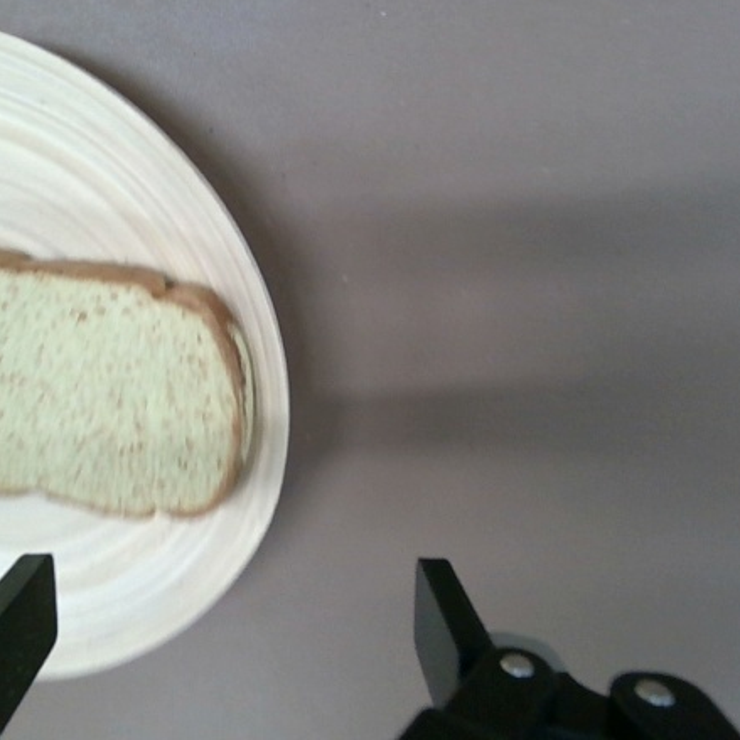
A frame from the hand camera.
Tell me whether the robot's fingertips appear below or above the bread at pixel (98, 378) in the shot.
below
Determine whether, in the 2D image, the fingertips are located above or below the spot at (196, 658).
above
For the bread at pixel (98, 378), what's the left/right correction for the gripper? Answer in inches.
2.5 inches to the left
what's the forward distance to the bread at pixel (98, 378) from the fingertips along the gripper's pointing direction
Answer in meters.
about 0.108 meters
